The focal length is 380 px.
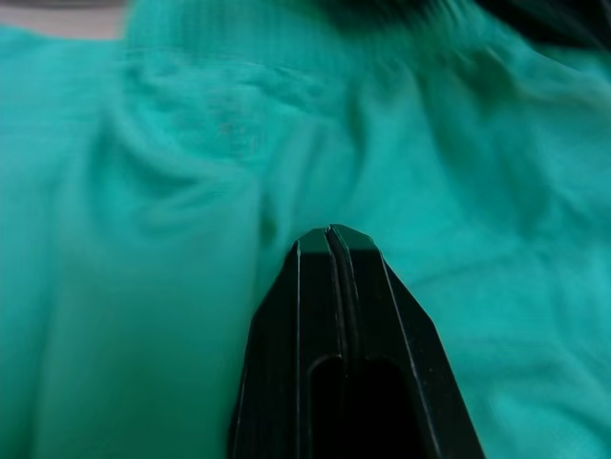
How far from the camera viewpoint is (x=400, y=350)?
58 millimetres

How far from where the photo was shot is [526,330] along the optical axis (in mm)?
90

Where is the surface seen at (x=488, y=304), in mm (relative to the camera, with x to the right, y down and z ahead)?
(45, 19, 93)

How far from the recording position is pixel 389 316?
2.47 inches

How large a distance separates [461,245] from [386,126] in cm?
4.1

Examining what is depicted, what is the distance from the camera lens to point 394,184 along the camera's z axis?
0.108m

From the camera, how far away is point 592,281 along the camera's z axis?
0.310 ft

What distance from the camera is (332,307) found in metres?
0.063

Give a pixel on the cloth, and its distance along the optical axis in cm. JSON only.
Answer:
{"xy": [192, 192], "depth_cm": 8.8}

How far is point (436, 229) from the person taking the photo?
104 millimetres

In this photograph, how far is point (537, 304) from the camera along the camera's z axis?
93 millimetres

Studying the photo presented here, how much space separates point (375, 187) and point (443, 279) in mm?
31

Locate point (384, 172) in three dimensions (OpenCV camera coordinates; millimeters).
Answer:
(22, -16, 108)

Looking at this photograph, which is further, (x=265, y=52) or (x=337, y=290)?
(x=265, y=52)

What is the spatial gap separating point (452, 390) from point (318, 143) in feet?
0.235

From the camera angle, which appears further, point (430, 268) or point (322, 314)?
point (430, 268)

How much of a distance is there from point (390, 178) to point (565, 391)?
6.6cm

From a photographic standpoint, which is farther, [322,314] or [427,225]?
[427,225]
